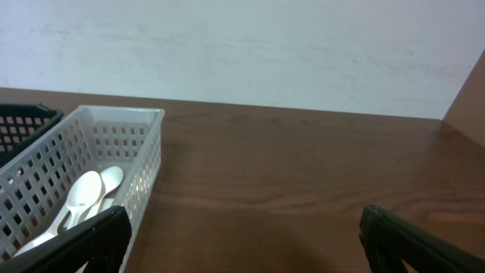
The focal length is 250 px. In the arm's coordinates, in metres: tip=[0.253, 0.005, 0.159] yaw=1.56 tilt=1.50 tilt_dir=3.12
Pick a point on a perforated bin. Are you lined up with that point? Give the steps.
Perforated bin: pixel (104, 136)
Going straight down, the gripper lands: below the image
Offset right in the image ≈ -0.197 m
Offset up in the image ≈ 0.252 m
Image right, in the arm's axes = (cos(yaw), sin(yaw)) = (cos(1.56), sin(1.56)) = (0.011, 1.000)
Image up, in the arm's axes = (-sin(yaw), cos(yaw)) = (-1.000, 0.011)
Move = offset right × image right + offset up × image up = -0.197 × (0.011, 1.000) + 0.252 × (-1.000, 0.011) = (-0.254, -0.194) m
Target = tip + move = (0.253, 0.005) + (-0.254, -0.194) = (-0.001, -0.189) m
Length of the move = √((-0.254)² + (-0.194)²) = 0.320 m
Lined up (within 0.02 m)? 0.320 ≥ 0.02, so no
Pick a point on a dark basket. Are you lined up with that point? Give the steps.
Dark basket: pixel (27, 120)
Going straight down, the gripper lands: below the image
Offset right in the image ≈ -0.307 m
Offset up in the image ≈ 0.256 m
Image right, in the arm's axes = (cos(yaw), sin(yaw)) = (cos(1.56), sin(1.56)) = (0.011, 1.000)
Image up, in the arm's axes = (-sin(yaw), cos(yaw)) = (-1.000, 0.011)
Move = offset right × image right + offset up × image up = -0.307 × (0.011, 1.000) + 0.256 × (-1.000, 0.011) = (-0.259, -0.304) m
Target = tip + move = (0.253, 0.005) + (-0.259, -0.304) = (-0.006, -0.299) m
Length of the move = √((-0.259)² + (-0.304)²) = 0.399 m
Lined up (within 0.02 m)? 0.399 ≥ 0.02, so no
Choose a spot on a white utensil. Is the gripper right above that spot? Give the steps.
White utensil: pixel (85, 192)
Going straight down, the gripper lands: below the image
Offset right in the image ≈ -0.187 m
Offset up in the image ≈ 0.167 m
Image right, in the arm's axes = (cos(yaw), sin(yaw)) = (cos(1.56), sin(1.56)) = (0.011, 1.000)
Image up, in the arm's axes = (-sin(yaw), cos(yaw)) = (-1.000, 0.011)
Move = offset right × image right + offset up × image up = -0.187 × (0.011, 1.000) + 0.167 × (-1.000, 0.011) = (-0.169, -0.185) m
Target = tip + move = (0.253, 0.005) + (-0.169, -0.185) = (0.084, -0.180) m
Length of the move = √((-0.169)² + (-0.185)²) = 0.251 m
Lined up (within 0.02 m)? 0.251 ≥ 0.02, so no
